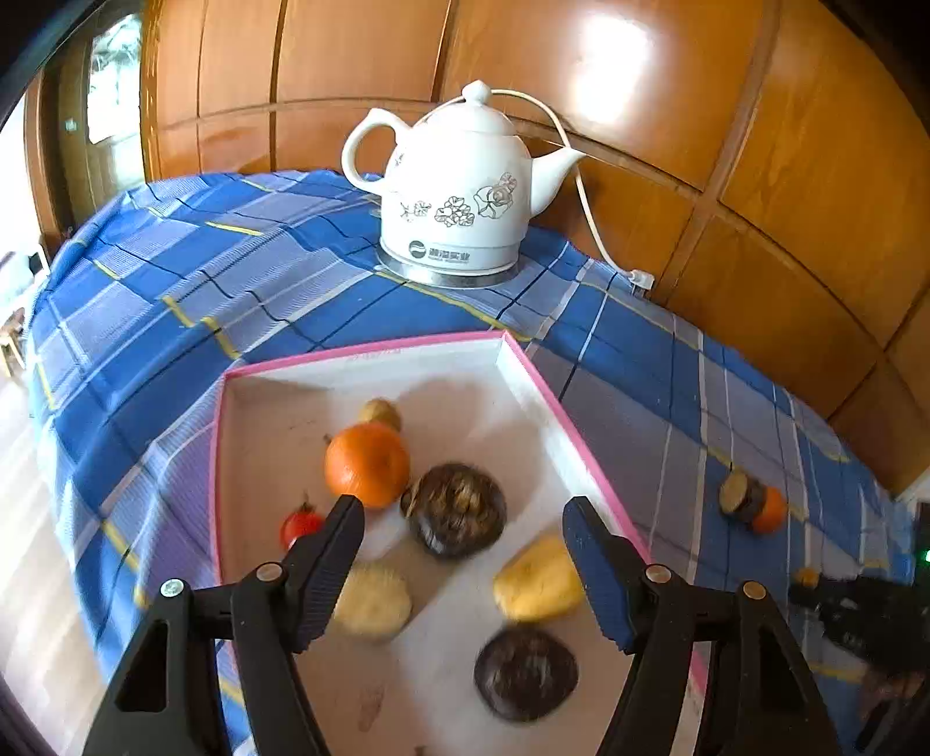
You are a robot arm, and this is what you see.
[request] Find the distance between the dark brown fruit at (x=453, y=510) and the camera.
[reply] I'd estimate 15.4 cm.
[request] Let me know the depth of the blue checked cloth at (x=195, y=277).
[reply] 25.9 cm, roughly.
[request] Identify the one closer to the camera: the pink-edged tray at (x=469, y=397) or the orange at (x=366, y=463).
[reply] The orange sits closer.
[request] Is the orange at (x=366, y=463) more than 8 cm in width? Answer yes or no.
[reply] No
